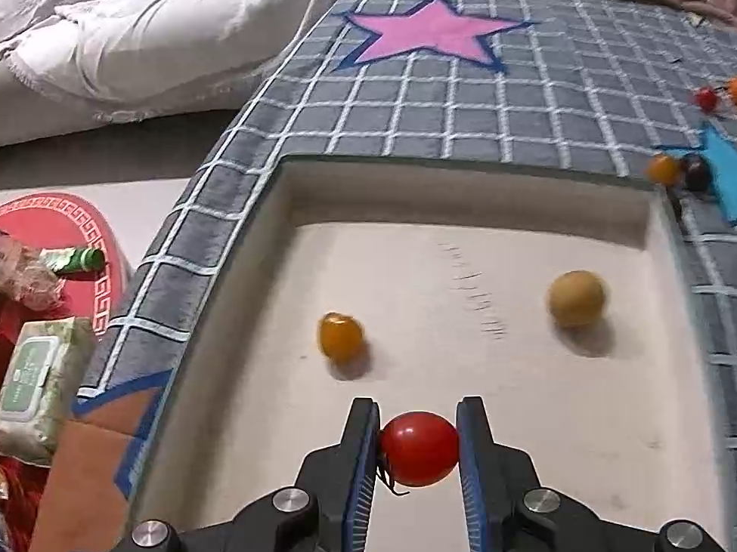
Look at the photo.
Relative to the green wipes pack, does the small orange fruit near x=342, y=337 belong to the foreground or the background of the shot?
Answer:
the foreground
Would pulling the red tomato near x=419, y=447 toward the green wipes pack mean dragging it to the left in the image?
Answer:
yes
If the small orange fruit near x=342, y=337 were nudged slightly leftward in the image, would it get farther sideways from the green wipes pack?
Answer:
no
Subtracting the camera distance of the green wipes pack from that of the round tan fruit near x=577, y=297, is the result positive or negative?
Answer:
negative
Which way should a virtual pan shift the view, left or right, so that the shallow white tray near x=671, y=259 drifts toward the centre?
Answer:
right
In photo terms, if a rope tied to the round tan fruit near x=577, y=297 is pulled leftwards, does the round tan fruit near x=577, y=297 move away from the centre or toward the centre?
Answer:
toward the centre
